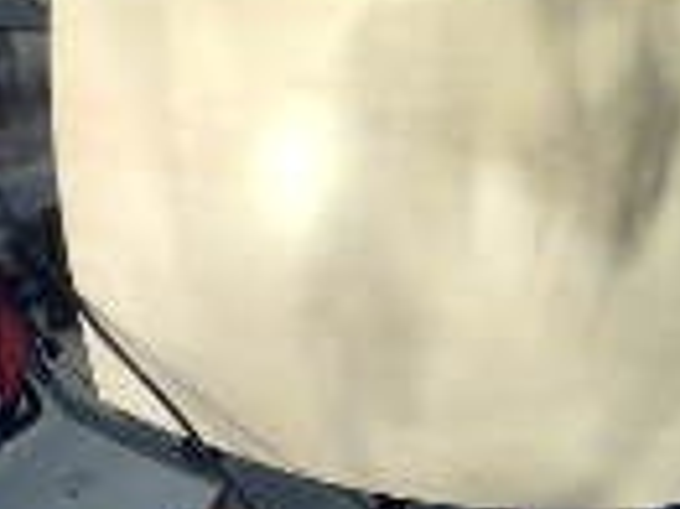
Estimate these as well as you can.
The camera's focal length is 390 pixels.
extra camera distance the point at (402,392) compared to the point at (615,251) = 0.05 m
direct distance the point at (402,392)–the point at (7,350) = 1.01 m
direct distance the point at (490,506)–the point at (132,127) = 0.33 m
the point at (604,122) or the point at (490,506) in front = The point at (604,122)
Euclidean distance the point at (615,251) to the point at (604,122) = 0.06 m
